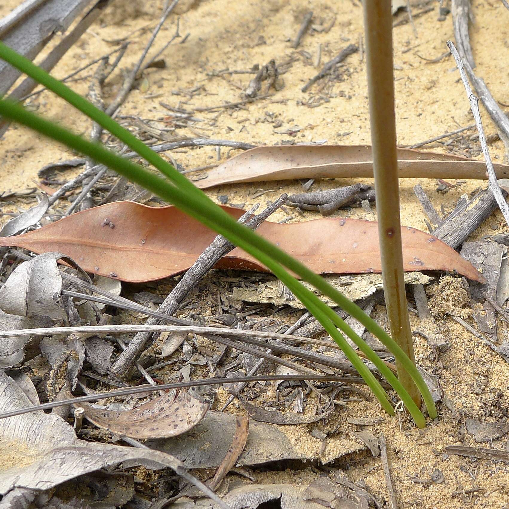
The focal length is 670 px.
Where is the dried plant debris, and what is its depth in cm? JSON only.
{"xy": [186, 238], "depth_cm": 16.8}
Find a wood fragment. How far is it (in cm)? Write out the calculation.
Position in the image: (185, 288)
Edge pixels: (110, 372), (284, 194)
Size in pixels = sqrt((284 - 110)^2 + (372 - 194)^2) = 249 px
True size: about 5.6 cm
Depth = focal length * true size / size in pixels = 670 * 5.6 / 249 = 15.1 cm
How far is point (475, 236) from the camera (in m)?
0.176
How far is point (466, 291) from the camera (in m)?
0.160
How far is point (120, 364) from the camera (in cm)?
14.8
